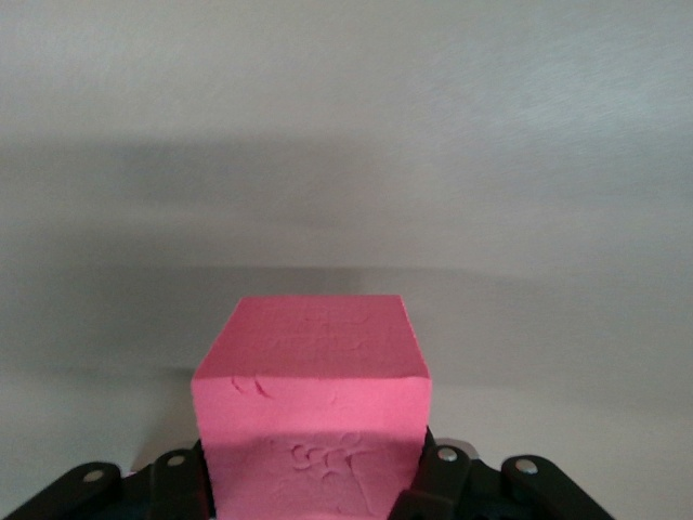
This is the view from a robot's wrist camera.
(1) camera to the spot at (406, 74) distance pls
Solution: Approximately 7.5 inches
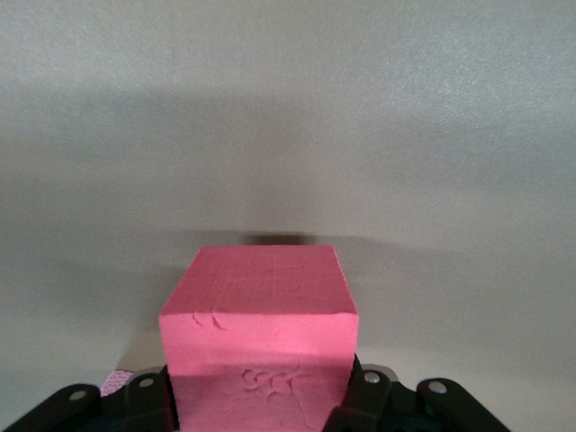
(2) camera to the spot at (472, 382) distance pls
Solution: Approximately 8.3 inches
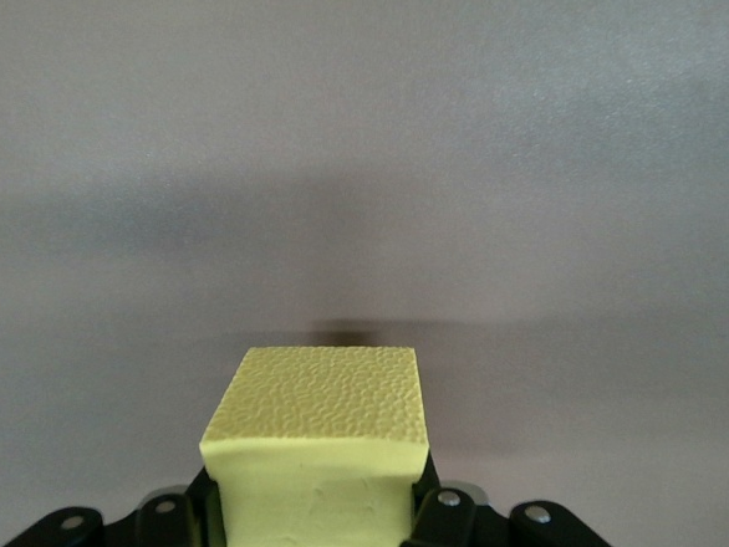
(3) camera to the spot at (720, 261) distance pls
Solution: Approximately 7.5 inches
